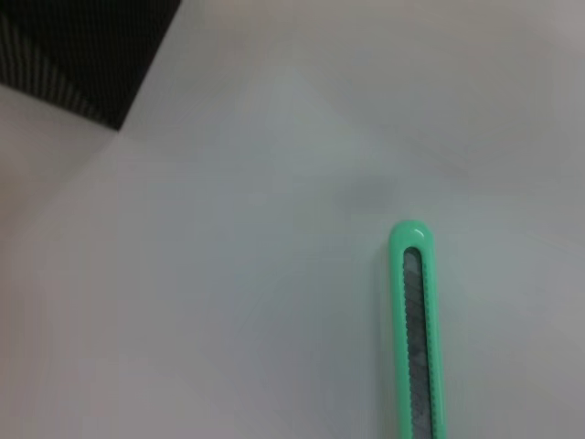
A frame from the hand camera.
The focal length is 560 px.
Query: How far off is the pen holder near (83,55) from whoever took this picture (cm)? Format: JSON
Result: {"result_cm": 17.6}
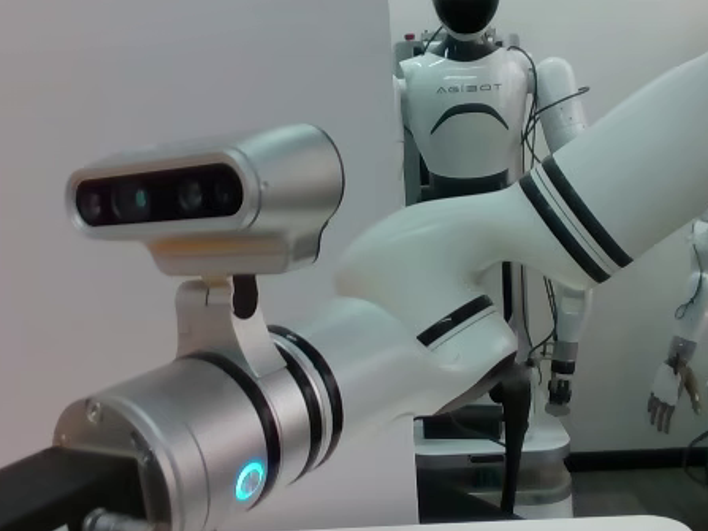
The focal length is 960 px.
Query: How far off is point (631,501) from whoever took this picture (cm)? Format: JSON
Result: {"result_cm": 265.9}
